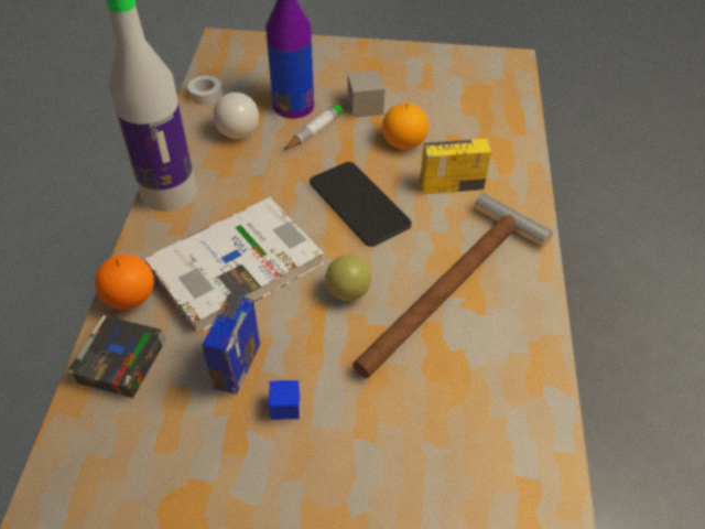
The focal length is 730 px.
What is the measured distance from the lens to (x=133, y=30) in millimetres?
826

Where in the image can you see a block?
(284, 399)

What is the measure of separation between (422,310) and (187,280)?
0.288m

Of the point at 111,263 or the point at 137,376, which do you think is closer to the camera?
the point at 137,376

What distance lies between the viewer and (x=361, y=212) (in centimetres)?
99.6

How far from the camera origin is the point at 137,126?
35.23 inches

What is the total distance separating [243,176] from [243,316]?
329 mm

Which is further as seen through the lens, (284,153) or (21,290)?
(21,290)

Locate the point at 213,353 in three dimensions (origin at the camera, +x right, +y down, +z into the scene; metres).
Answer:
(-0.145, 0.092, 0.764)

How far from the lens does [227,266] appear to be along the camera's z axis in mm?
913

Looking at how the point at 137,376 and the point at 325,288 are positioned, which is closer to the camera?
the point at 137,376

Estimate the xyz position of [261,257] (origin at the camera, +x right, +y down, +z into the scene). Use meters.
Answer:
(-0.114, -0.009, 0.923)

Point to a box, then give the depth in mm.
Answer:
[454, 165], 996 mm

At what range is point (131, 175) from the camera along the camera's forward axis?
2.292 meters

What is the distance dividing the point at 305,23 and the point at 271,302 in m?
0.414

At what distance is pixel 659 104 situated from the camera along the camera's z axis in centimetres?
256.0

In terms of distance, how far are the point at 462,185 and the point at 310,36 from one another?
30.8cm

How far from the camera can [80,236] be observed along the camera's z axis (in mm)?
2123

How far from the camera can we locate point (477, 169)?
3.299ft
